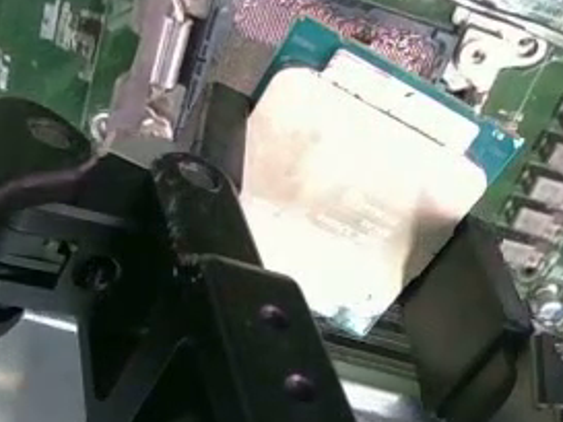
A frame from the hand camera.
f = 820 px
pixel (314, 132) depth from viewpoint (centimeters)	14.4
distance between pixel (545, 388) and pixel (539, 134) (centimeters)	11.9
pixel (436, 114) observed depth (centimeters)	14.1
